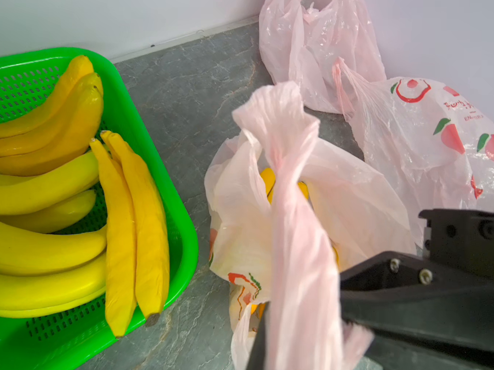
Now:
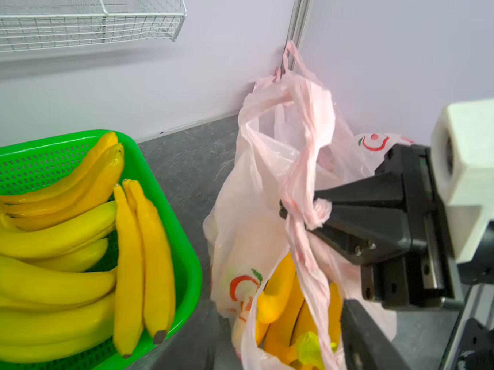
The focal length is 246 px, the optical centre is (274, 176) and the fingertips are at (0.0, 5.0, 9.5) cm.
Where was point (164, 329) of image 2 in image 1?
[157, 311]
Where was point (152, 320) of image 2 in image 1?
[144, 302]
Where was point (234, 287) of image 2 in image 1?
[232, 278]
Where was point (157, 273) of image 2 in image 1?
[149, 245]
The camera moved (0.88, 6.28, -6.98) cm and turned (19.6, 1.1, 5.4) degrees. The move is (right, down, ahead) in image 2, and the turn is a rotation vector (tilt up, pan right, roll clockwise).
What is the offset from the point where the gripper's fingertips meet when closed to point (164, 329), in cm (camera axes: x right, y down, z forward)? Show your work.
In image 1: (157, 311)
Lens distortion: small
Without the rotation = (157, 311) rotated by (-19.6, -1.1, -5.4) degrees = (133, 472)
Shift in y = 472 − 329 = 143 px
Pixels from centre = 472 − 176 = 296 px
Depth = (focal length × move down − pixels from centre × move ahead) / shift = (246 × 6.28 − 296 × (-6.98)) / 143 = (1544.88 − (-2066.08)) / 143 = 3610.96 / 143 = 25.3 cm
Right of the camera ≈ -11.2 cm
Down from the camera ≈ 14.9 cm
Offset = (right, down, depth) − fingertips = (-11.2, 14.9, 25.3) − (0.0, 5.0, 9.5) = (-11.2, 9.9, 15.8) cm
Between the fingers? no
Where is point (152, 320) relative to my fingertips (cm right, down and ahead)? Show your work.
In image 1: (144, 302)
Lens distortion: small
Without the rotation = (144, 302) rotated by (-19.6, -1.1, -5.4) degrees = (117, 458)
Shift in y = 458 − 320 = 138 px
Pixels from centre = 458 − 176 = 282 px
Depth = (focal length × move down − pixels from centre × move ahead) / shift = (246 × 6.28 − 282 × (-6.98)) / 138 = (1544.88 − (-1968.36)) / 138 = 3513.24 / 138 = 25.5 cm
Right of the camera ≈ -12.8 cm
Down from the camera ≈ 14.1 cm
Offset = (right, down, depth) − fingertips = (-12.8, 14.1, 25.5) − (0.0, 5.0, 9.5) = (-12.8, 9.1, 16.0) cm
Between the fingers? no
